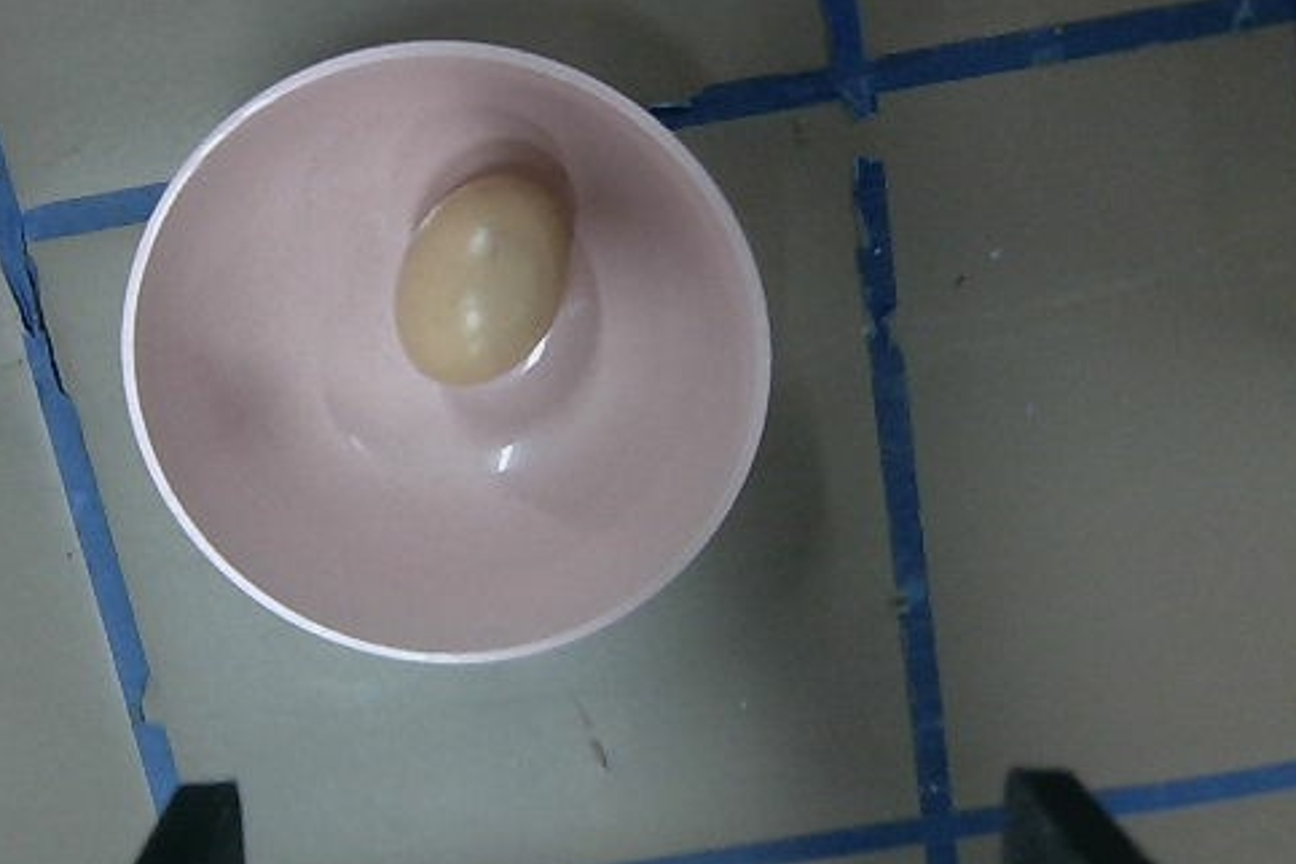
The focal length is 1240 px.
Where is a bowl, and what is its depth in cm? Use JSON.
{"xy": [417, 519], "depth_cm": 31.6}
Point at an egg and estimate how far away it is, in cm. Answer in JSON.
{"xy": [484, 277], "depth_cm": 28.8}
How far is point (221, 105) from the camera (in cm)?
31.3
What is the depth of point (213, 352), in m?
0.28
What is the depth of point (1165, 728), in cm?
36.3
